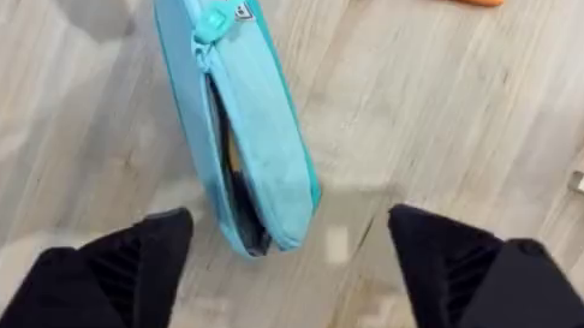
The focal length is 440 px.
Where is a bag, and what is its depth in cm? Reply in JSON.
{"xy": [251, 157], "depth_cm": 28.4}
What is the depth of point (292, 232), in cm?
31.4
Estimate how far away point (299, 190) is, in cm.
32.5
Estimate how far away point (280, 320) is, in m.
0.383
